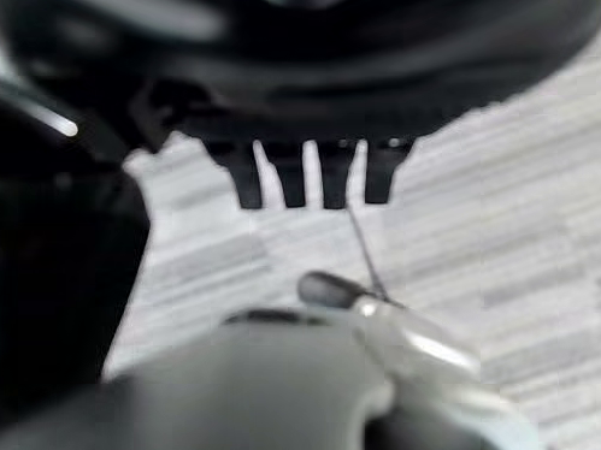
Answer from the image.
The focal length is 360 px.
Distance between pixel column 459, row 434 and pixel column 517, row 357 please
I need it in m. Around 0.605 m
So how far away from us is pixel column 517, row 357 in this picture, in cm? Around 60.2 cm
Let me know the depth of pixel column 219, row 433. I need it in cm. Around 8.9 cm
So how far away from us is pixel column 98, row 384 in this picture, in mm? Around 84 mm
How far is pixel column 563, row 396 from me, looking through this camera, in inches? Around 23.4 in
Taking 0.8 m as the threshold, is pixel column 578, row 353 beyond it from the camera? No
